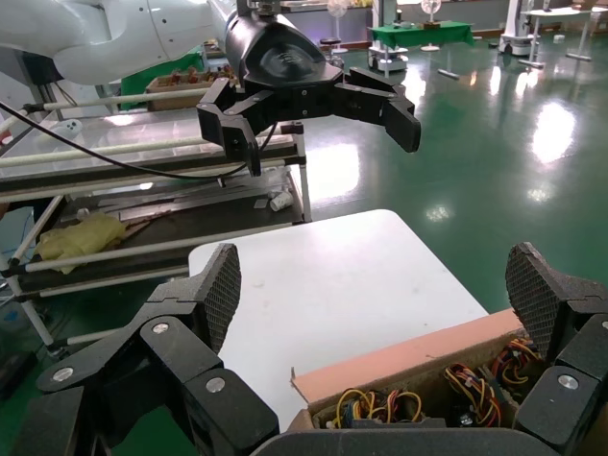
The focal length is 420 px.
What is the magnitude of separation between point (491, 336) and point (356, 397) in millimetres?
164

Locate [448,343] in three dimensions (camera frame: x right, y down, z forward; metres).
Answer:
(0.155, 0.124, 0.436)

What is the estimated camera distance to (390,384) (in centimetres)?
40.0

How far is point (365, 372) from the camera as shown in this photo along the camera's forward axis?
0.415 m

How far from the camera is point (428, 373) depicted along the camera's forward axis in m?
0.408

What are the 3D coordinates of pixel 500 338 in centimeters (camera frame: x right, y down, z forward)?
(21.0, 11.8, 42.5)

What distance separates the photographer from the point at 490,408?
36.1cm

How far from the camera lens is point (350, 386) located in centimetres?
39.6

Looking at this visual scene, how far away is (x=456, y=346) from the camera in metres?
0.427

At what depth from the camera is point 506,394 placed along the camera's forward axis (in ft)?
1.276

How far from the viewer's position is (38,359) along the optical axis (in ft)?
5.602

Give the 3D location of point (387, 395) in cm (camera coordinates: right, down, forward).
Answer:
(8.1, 16.2, 39.7)

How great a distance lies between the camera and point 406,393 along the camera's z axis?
0.386 meters
